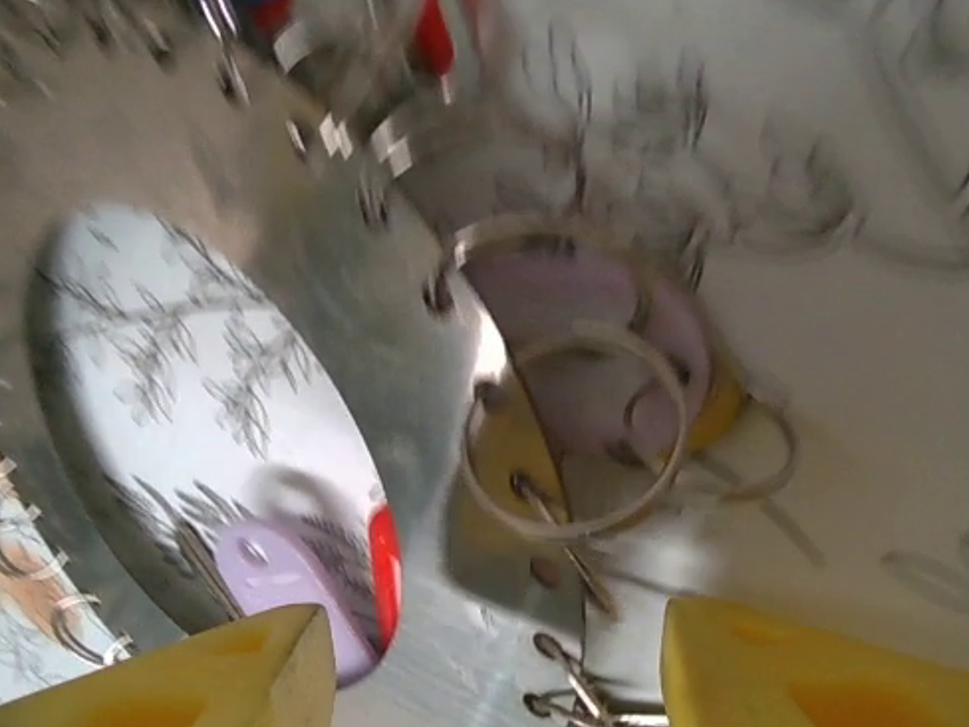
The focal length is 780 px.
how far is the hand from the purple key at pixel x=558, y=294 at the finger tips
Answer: The gap is 4.1 centimetres.
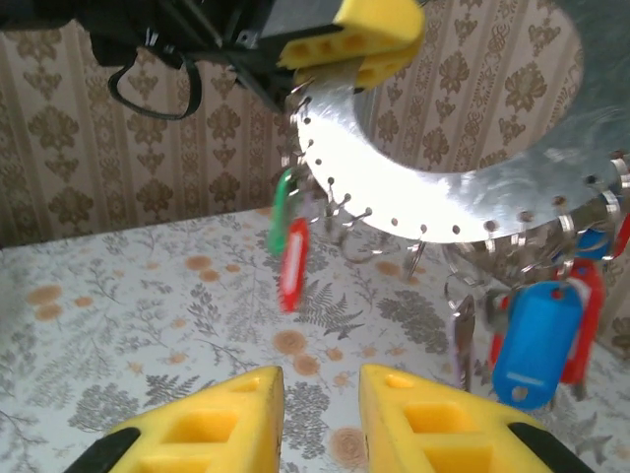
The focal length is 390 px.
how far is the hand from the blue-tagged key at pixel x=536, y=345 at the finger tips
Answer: The gap is 7.7 centimetres.
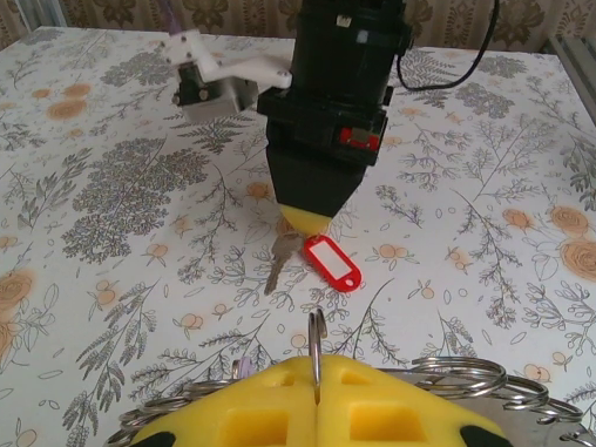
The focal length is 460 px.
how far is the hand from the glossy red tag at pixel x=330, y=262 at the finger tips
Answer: The gap is 21.7 centimetres.
